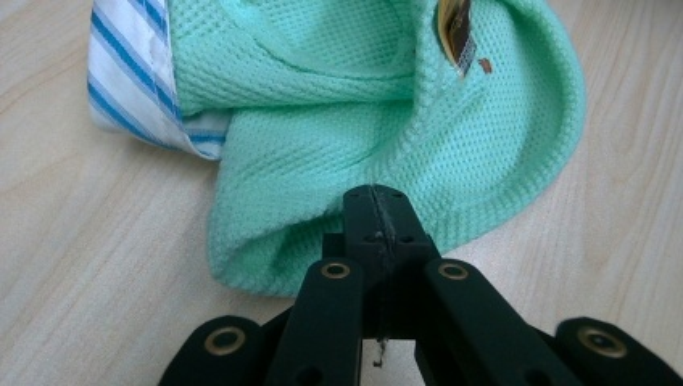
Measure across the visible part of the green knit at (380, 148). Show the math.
Physical size: about 10.8 cm
Endpoints: (223, 148), (572, 148)
Size in the image = 572 - 223 = 349 px
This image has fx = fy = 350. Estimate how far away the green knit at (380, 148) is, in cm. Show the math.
Distance = focal length * physical size / size in the image = 350 * 10.8 / 349 = 10.8 cm
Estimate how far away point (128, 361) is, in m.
0.10
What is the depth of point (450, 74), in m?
0.10
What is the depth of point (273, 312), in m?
0.09
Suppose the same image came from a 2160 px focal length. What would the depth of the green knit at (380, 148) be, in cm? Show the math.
Distance = focal length * physical size / size in the image = 2160 * 10.8 / 349 = 66.8 cm
